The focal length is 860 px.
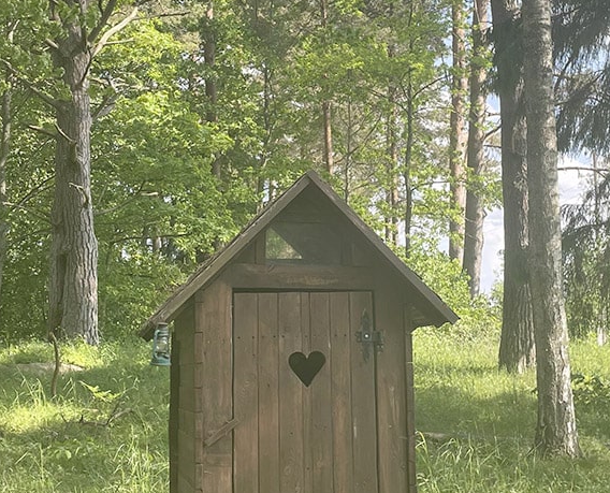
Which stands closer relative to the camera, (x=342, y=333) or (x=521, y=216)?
(x=342, y=333)

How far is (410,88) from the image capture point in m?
20.1

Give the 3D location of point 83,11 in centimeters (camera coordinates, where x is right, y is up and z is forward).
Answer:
(-357, 378, 1373)

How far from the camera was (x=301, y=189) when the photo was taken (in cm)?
475

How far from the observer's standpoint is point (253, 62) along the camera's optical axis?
22.6 metres

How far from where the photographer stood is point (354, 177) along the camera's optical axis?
101 feet

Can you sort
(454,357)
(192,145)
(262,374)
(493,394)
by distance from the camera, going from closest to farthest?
(262,374) → (493,394) → (454,357) → (192,145)

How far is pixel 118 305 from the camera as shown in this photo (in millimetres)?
22756

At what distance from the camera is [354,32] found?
799 inches

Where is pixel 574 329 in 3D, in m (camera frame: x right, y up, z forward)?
(3.48, -1.07, 11.20)

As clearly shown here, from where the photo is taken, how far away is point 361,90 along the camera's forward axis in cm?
2080

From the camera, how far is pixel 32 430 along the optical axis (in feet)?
30.2

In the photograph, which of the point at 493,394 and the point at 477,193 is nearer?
the point at 493,394

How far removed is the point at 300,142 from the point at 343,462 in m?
20.9

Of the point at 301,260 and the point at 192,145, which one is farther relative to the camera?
the point at 192,145

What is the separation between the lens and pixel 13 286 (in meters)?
22.7

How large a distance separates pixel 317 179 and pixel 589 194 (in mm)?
7161

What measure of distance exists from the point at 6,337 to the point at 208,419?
18468 mm

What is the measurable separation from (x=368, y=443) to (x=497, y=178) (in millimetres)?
18188

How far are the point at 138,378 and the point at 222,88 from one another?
42.0ft

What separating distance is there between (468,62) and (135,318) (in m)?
10.6

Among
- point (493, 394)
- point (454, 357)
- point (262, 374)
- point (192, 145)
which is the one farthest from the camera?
point (192, 145)

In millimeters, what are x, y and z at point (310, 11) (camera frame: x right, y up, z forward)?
(157, 6471, 23642)
